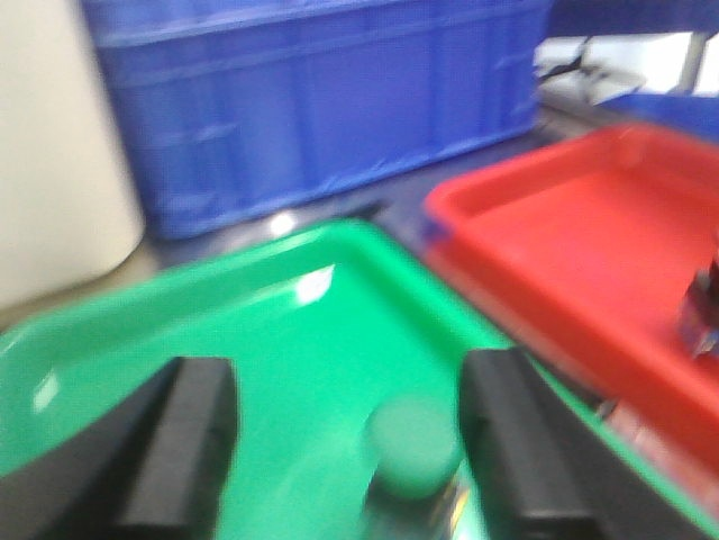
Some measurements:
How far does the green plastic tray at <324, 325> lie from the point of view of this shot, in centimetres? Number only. 36.9
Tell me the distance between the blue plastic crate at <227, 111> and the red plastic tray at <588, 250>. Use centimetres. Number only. 29.6
